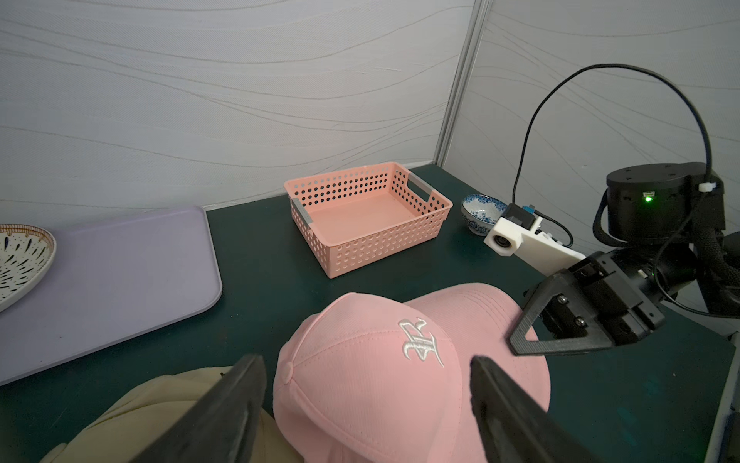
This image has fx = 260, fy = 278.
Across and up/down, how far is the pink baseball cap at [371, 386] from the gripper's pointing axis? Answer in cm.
Go 0.3 centimeters to the right and 6.1 centimeters down.
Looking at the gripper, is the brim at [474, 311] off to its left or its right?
I'm going with right.
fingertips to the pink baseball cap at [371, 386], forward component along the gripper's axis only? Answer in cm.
3.4 centimeters ahead.
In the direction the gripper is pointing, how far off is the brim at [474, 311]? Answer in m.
Around 0.114 meters to go.
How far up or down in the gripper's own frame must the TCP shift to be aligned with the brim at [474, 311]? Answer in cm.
For the arm to point straight at the brim at [474, 311], its up/down shift in the gripper frame is 8.5 centimeters down.
